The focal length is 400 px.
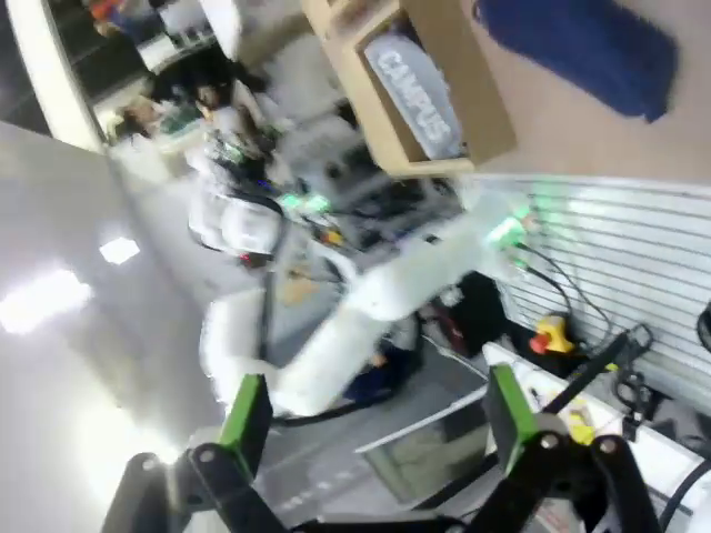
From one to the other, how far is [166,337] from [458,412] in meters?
3.63

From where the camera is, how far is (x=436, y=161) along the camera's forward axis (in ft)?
1.93

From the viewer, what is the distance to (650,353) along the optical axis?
612mm

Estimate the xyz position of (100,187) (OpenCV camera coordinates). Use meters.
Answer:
(-2.978, -1.013, 3.927)

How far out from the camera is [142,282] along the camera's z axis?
154.37 inches

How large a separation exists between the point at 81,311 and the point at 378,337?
2440 mm

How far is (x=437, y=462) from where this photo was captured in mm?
988

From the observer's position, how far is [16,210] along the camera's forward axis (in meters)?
1.90

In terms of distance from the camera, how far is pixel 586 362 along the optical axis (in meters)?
0.80

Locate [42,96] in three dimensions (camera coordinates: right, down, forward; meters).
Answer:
(-3.980, -2.262, 3.585)

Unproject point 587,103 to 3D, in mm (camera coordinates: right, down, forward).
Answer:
(258, -190, 366)

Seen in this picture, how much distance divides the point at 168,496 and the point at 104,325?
3.08 m

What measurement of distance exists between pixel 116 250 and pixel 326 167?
257.4 centimetres

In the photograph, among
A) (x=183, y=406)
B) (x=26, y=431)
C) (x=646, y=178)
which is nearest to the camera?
(x=646, y=178)

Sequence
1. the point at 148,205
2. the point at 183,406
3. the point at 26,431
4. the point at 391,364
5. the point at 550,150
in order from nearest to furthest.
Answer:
the point at 550,150 → the point at 26,431 → the point at 391,364 → the point at 183,406 → the point at 148,205

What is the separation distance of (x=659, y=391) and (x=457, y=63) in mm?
721

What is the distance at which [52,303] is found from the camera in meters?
1.96

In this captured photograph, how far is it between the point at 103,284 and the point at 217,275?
2750 mm

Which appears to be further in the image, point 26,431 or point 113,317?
point 113,317

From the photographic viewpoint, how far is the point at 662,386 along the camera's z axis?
1.980 feet

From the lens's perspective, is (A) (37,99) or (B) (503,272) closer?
(B) (503,272)

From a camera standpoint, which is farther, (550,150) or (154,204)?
(154,204)

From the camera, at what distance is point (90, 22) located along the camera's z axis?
3.60 metres
